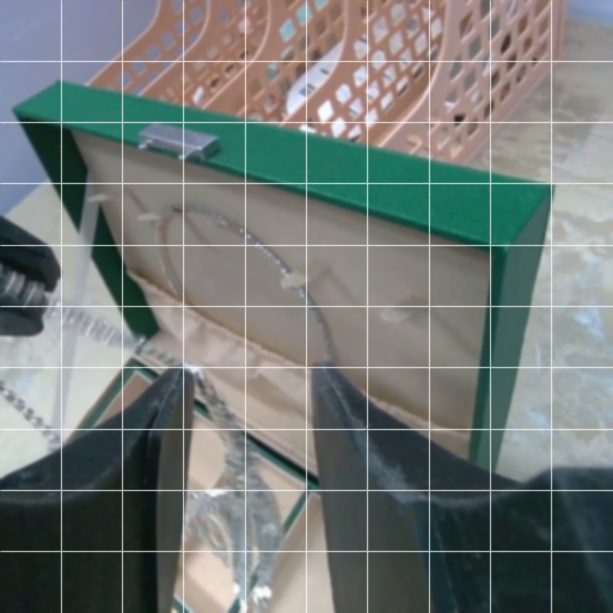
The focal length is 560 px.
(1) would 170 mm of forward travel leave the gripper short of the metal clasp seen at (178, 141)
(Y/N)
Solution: N.
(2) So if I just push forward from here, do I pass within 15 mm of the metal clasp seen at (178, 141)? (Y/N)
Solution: N.
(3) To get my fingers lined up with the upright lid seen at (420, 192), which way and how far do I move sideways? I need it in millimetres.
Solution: 45 mm right.
